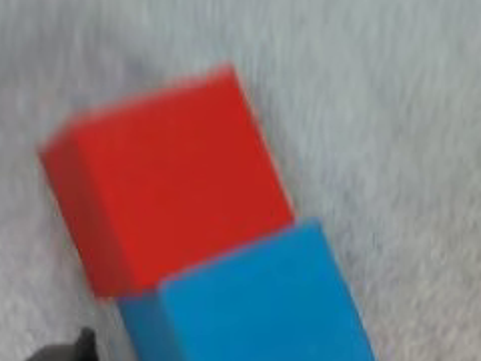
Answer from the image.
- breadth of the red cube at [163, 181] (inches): 2.0
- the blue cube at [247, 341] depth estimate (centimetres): 25.6
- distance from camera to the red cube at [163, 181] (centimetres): 25.8
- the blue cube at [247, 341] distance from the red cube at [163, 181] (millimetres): 38
